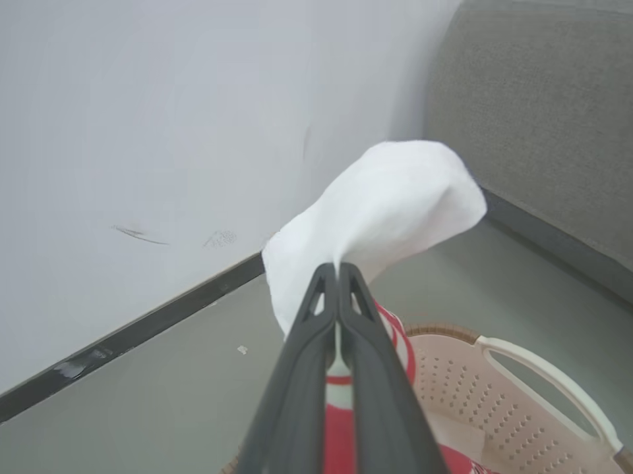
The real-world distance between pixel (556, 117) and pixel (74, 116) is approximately 47.5 cm.
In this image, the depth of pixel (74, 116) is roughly 32.2 cm.
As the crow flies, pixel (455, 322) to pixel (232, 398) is 31.1 cm.
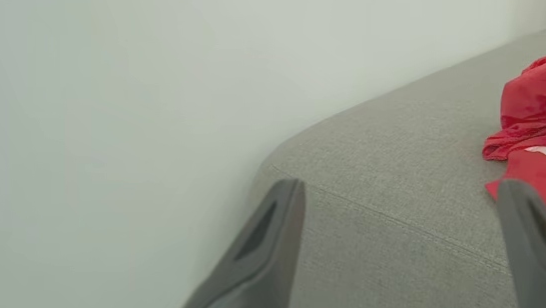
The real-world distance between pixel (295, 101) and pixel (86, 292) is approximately 30.8 cm.
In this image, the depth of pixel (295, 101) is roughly 65.3 cm.
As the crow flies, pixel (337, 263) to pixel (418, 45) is 46.1 cm.
